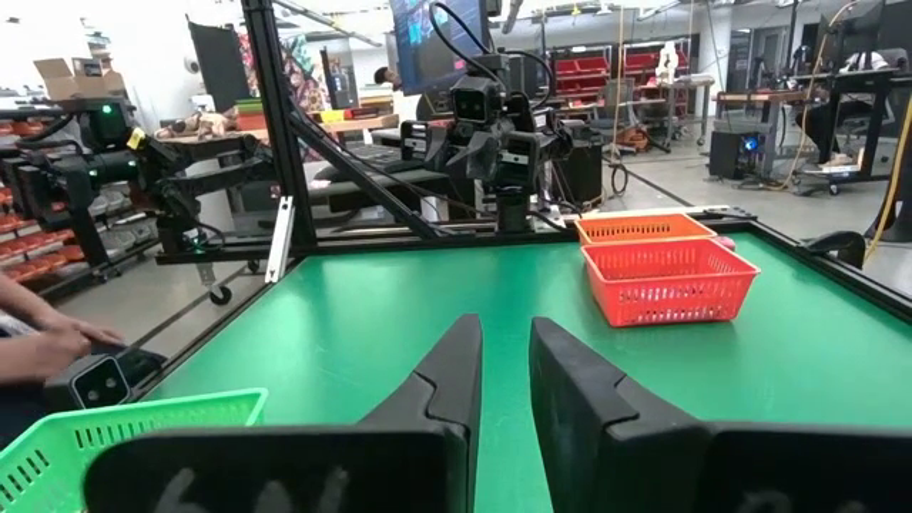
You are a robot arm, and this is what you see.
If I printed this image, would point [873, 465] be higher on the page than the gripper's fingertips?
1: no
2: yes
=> 1
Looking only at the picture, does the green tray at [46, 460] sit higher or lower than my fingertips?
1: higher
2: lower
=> 2
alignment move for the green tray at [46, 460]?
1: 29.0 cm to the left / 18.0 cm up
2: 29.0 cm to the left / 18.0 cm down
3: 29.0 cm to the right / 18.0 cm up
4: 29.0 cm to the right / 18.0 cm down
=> 2
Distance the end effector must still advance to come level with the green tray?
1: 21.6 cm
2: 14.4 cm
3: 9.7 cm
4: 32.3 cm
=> 2
